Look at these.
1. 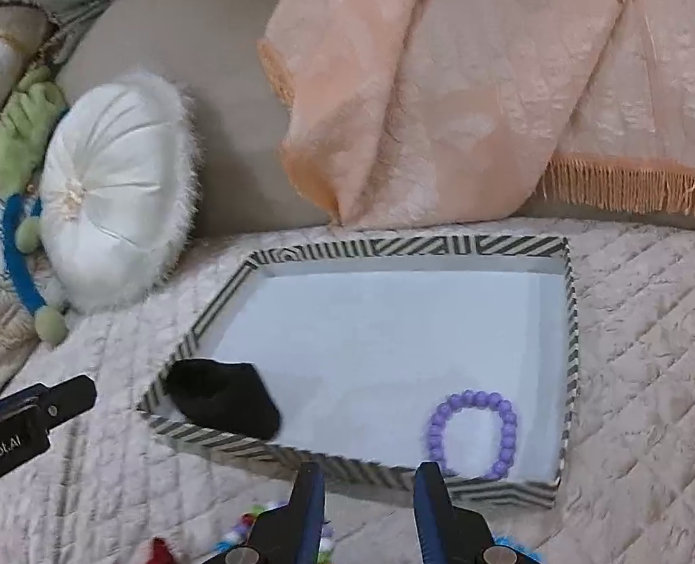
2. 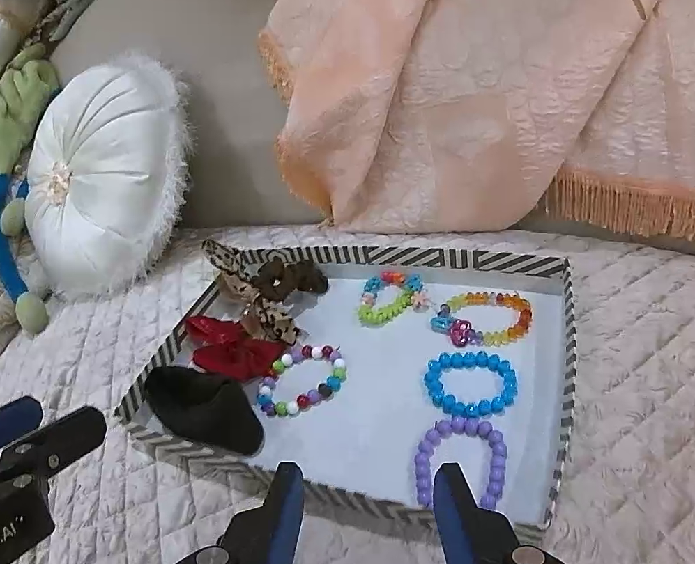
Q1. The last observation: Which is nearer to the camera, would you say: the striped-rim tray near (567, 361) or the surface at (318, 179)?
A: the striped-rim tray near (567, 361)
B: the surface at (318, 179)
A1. A

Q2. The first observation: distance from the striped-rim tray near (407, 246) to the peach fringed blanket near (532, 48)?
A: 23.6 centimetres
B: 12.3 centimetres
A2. A

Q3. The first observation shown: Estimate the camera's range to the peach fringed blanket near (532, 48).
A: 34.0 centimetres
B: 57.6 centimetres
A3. A

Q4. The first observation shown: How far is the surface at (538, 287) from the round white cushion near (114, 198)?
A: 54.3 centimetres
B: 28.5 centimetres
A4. A

